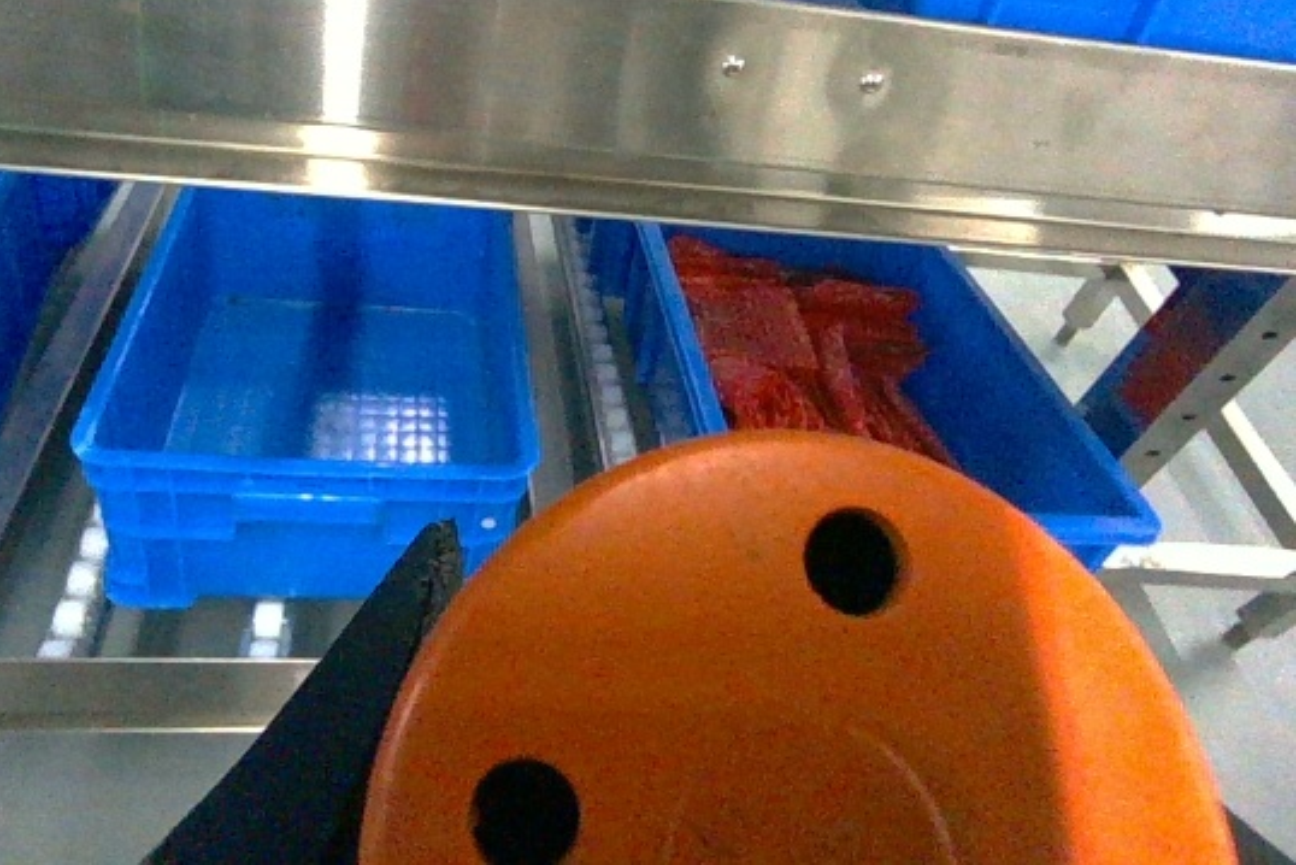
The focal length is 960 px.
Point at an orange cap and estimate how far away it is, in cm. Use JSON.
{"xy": [767, 675], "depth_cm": 6.7}
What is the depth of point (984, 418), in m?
0.950
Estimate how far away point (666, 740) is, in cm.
6.6
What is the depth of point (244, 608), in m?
0.793
